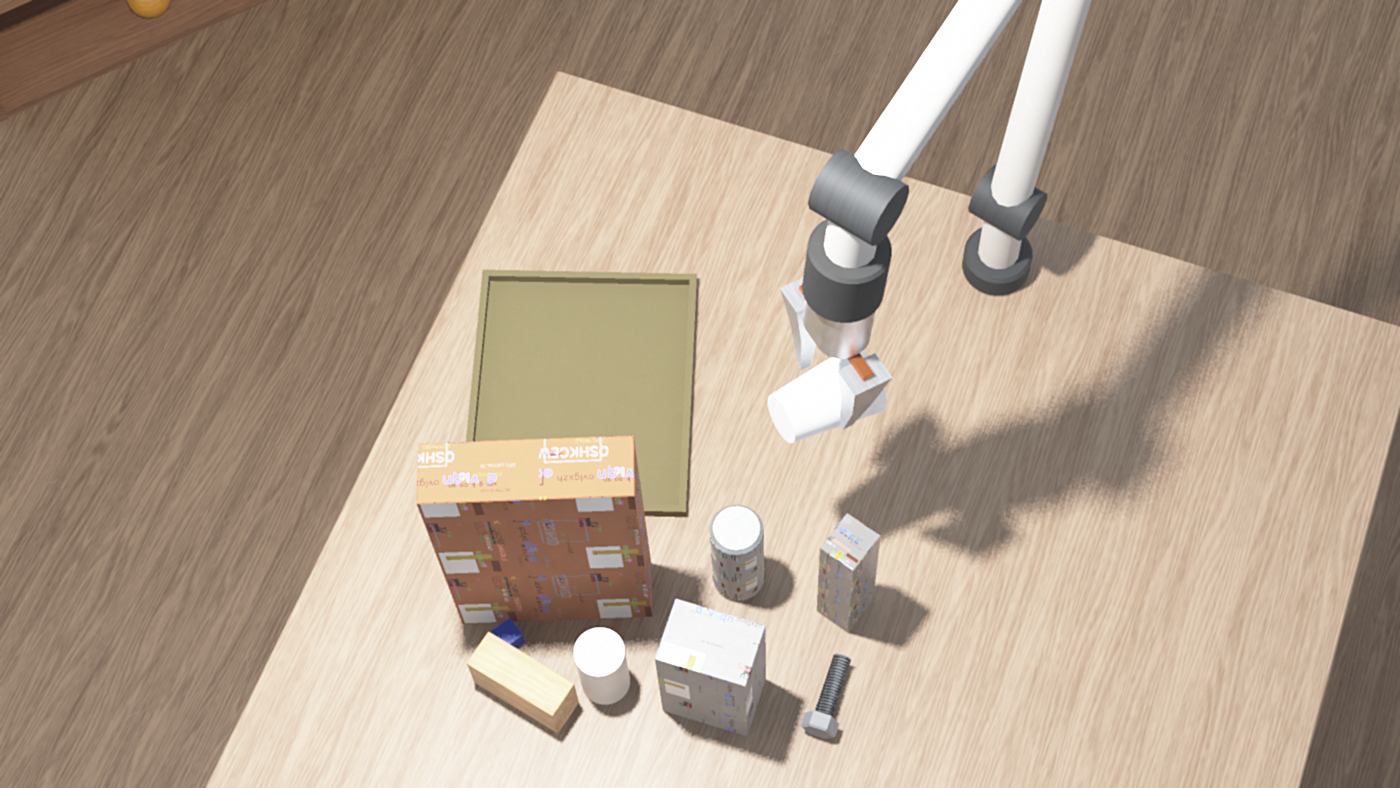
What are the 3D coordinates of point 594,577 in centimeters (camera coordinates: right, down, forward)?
(-10.3, 17.9, 207.2)

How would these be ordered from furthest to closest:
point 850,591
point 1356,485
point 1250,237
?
point 1250,237 > point 1356,485 > point 850,591

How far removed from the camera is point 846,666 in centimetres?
212.4

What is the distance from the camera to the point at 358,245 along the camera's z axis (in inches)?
127.79

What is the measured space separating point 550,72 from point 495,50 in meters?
0.10

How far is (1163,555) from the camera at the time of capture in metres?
2.19

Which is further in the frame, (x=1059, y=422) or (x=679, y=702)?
(x=1059, y=422)

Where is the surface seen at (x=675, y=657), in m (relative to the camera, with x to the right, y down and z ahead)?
(-0.023, 0.247, 1.990)

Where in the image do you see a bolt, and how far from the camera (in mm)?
(828,700), 2107 mm

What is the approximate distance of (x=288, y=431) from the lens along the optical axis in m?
3.11

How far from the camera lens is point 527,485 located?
1.90 meters

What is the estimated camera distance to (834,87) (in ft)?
10.98

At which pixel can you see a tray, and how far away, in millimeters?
(590, 367), 2301 millimeters

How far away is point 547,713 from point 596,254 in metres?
0.55

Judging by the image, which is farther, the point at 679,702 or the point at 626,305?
the point at 626,305

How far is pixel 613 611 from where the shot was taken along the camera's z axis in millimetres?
2158

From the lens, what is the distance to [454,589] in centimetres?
209.1

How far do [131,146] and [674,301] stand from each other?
1.36 m

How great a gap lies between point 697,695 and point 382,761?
33.0 cm
